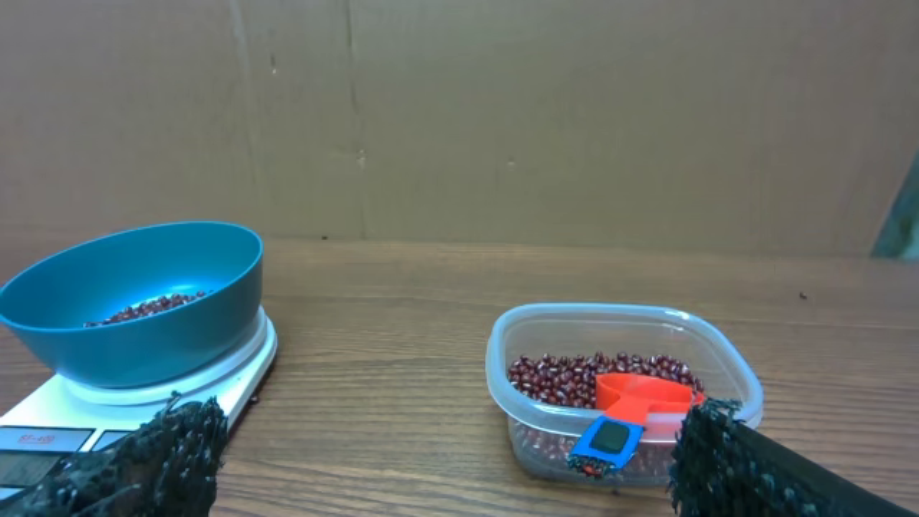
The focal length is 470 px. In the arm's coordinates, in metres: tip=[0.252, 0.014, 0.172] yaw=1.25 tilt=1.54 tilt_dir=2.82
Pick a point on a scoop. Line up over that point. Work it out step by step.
Scoop: pixel (598, 453)
Where the gripper would land: below the picture
Offset right in the picture ≈ 0.062 m
Offset up in the picture ≈ 0.073 m
Picture right, in the arm's axes = (cos(yaw), sin(yaw)) = (cos(1.25), sin(1.25)) = (0.315, 0.949)
Picture up, in the arm's axes = (-sin(yaw), cos(yaw)) = (-0.949, 0.315)
Move = offset right * picture right + offset up * picture up = 0.062 * (0.315, 0.949) + 0.073 * (-0.949, 0.315) = (-0.050, 0.082) m
Goal = tip + move = (0.252, 0.014) + (-0.050, 0.082) = (0.202, 0.096) m
Length of the move = sqrt((-0.050)^2 + 0.082^2) = 0.096 m
Already lined up (within 0.02 m)? 0.096 >= 0.02, so no
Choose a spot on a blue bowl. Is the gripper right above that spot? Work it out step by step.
Blue bowl: pixel (148, 263)
Where the gripper would land: below the picture
Offset right in the picture ≈ -0.272 m
Offset up in the picture ≈ 0.291 m
Picture right, in the arm's axes = (cos(yaw), sin(yaw)) = (cos(1.25), sin(1.25)) = (0.315, 0.949)
Picture up, in the arm's axes = (-sin(yaw), cos(yaw)) = (-0.949, 0.315)
Move = offset right * picture right + offset up * picture up = -0.272 * (0.315, 0.949) + 0.291 * (-0.949, 0.315) = (-0.362, -0.166) m
Goal = tip + move = (0.252, 0.014) + (-0.362, -0.166) = (-0.110, -0.152) m
Length of the move = sqrt((-0.362)^2 + (-0.166)^2) = 0.398 m
Lined up (within 0.02 m)? 0.398 >= 0.02, so no
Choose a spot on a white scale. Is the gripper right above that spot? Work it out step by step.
White scale: pixel (75, 417)
Where the gripper would land: below the picture
Offset right in the picture ≈ -0.261 m
Offset up in the picture ≈ 0.163 m
Picture right, in the arm's axes = (cos(yaw), sin(yaw)) = (cos(1.25), sin(1.25)) = (0.315, 0.949)
Picture up, in the arm's axes = (-sin(yaw), cos(yaw)) = (-0.949, 0.315)
Move = offset right * picture right + offset up * picture up = -0.261 * (0.315, 0.949) + 0.163 * (-0.949, 0.315) = (-0.237, -0.196) m
Goal = tip + move = (0.252, 0.014) + (-0.237, -0.196) = (0.015, -0.182) m
Length of the move = sqrt((-0.237)^2 + (-0.196)^2) = 0.308 m
Lined up (within 0.02 m)? 0.308 >= 0.02, so no
